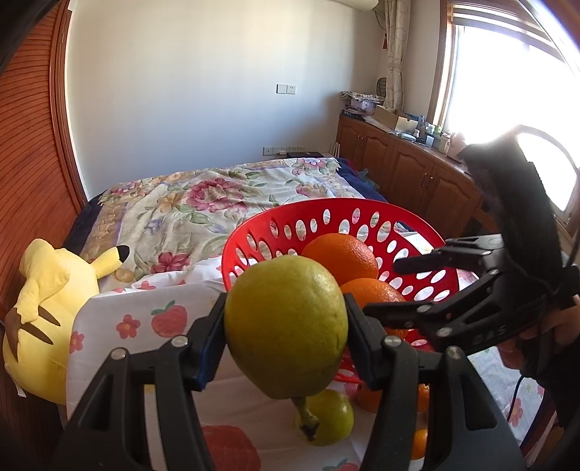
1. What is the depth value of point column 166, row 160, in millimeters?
1643 millimeters or so.
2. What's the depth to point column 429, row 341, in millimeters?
Depth: 93 millimeters.
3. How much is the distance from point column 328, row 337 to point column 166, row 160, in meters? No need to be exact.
I'd say 2.04 meters.
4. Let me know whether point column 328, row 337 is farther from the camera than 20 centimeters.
no
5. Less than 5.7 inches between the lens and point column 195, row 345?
yes
